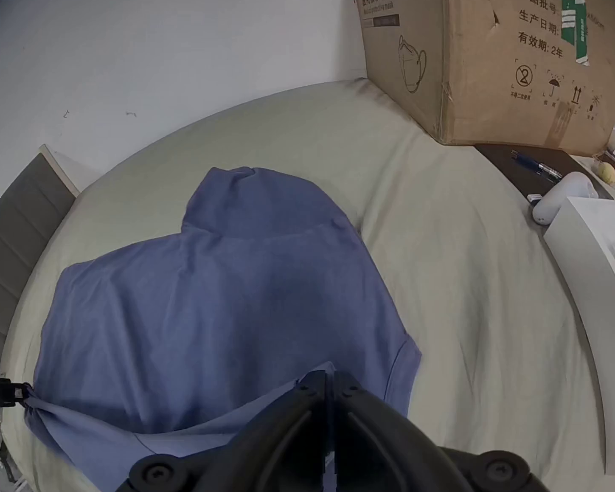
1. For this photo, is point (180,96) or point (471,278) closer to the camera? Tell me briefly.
For point (180,96) versus point (471,278), closer to the camera is point (471,278).
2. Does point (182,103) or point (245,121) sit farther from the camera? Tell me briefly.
Of the two, point (182,103) and point (245,121), the farther is point (182,103).
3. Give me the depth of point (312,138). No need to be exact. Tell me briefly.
The camera is separated from point (312,138) by 420mm.
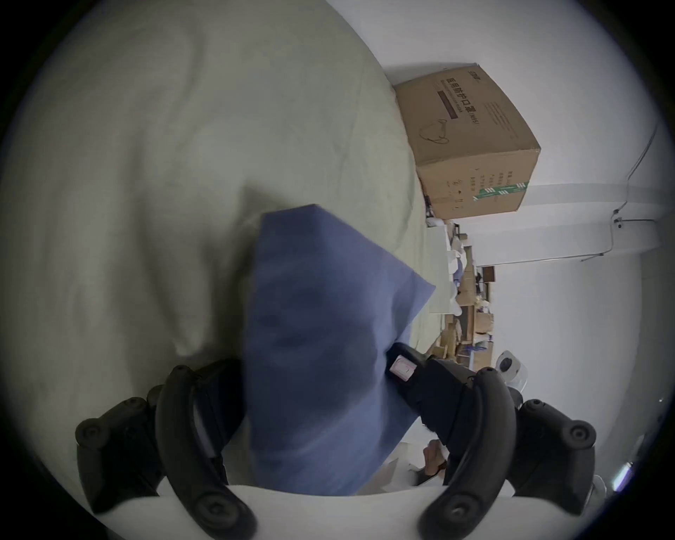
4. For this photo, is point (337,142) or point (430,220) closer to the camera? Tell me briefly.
For point (337,142) versus point (430,220), closer to the camera is point (337,142).
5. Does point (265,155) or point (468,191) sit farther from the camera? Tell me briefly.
Of the two, point (265,155) and point (468,191), the farther is point (468,191).
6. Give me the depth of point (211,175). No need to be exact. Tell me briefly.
The camera is separated from point (211,175) by 78mm.
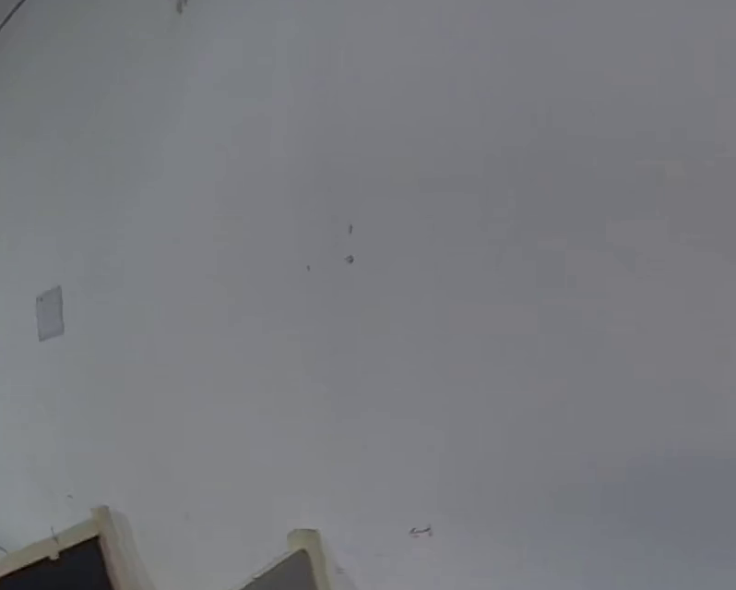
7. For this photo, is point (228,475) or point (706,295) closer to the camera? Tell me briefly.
For point (228,475) versus point (706,295), closer to the camera is point (706,295).
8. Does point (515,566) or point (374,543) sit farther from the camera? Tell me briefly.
Of the two, point (515,566) and point (374,543), the farther is point (374,543).
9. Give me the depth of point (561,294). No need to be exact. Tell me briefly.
The camera is separated from point (561,294) by 843mm.
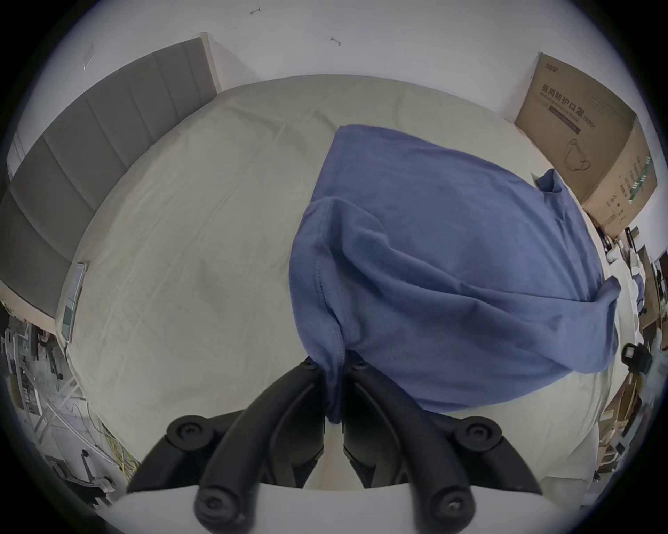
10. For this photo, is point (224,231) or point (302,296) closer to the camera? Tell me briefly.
For point (224,231) versus point (302,296), closer to the camera is point (302,296).
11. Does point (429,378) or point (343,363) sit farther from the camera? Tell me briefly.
Of the two, point (429,378) and point (343,363), the farther is point (429,378).
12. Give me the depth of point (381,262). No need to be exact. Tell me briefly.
The camera is separated from point (381,262) by 159mm.
